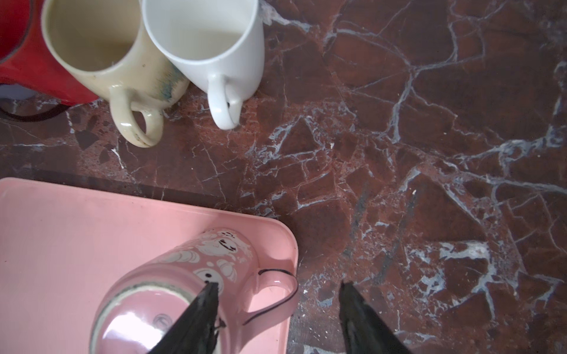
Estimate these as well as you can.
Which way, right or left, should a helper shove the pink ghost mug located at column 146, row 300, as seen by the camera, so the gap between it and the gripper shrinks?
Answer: right
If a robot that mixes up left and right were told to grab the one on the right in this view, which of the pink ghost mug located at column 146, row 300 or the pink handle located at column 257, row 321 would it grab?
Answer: the pink ghost mug
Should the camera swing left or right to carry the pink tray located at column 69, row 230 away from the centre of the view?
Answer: right
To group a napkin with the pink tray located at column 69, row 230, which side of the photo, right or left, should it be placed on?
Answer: left
